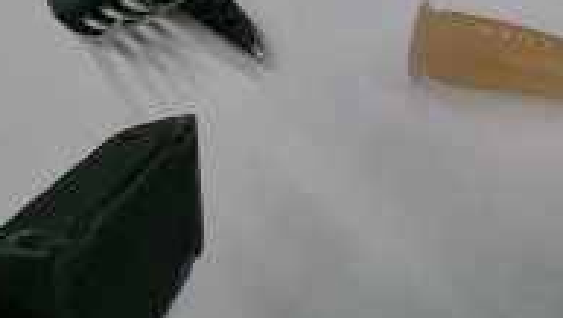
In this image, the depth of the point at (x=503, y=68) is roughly 0.158 m.
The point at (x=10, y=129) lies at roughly 0.183 m from the camera.
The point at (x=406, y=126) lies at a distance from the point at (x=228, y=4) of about 0.067 m.
